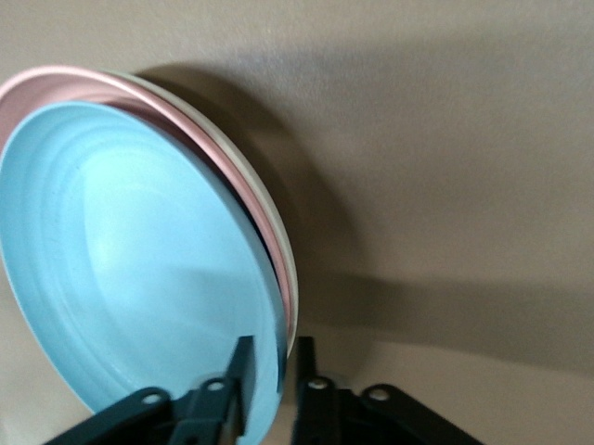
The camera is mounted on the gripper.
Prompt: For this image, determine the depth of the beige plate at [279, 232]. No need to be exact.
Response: about 15 cm

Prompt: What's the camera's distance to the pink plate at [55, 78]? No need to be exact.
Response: about 16 cm

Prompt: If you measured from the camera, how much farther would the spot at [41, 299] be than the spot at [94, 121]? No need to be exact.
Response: about 5 cm

